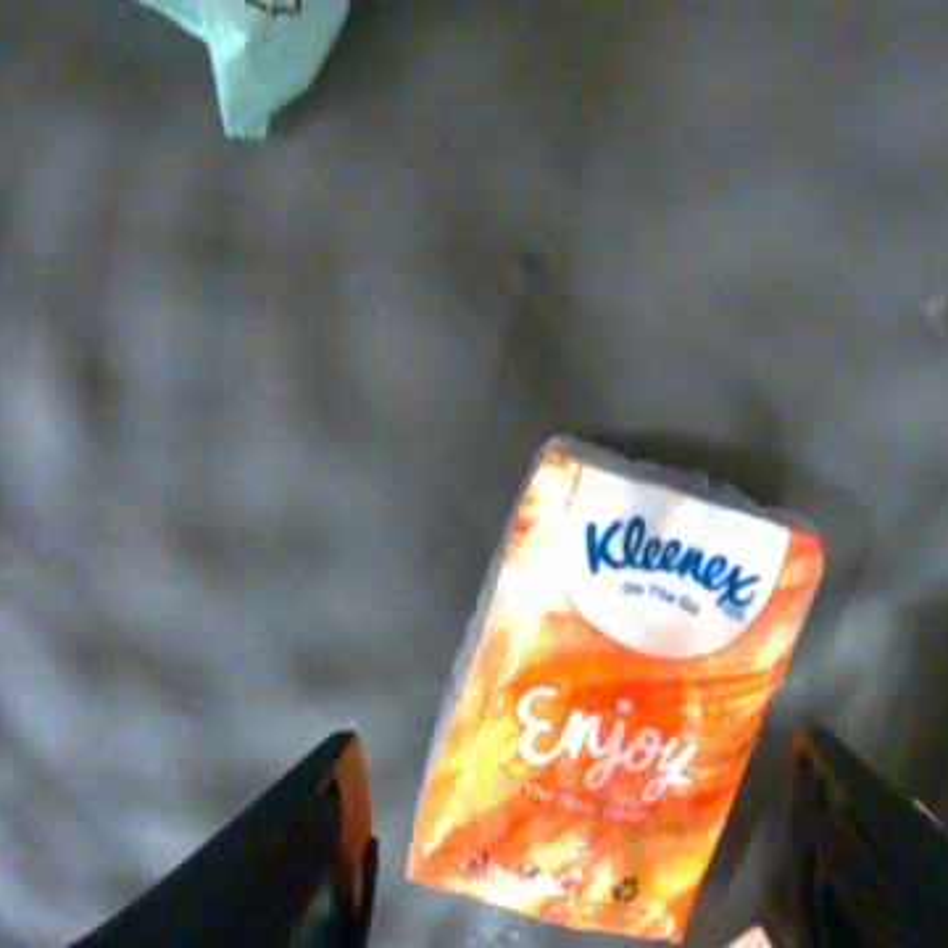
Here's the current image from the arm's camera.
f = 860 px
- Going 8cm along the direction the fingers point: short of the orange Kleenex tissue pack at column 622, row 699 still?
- No
